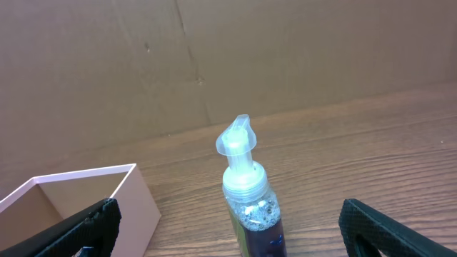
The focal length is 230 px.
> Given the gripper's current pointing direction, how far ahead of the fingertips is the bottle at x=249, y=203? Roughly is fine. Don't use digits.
Three inches.
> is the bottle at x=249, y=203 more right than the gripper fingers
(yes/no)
Yes.
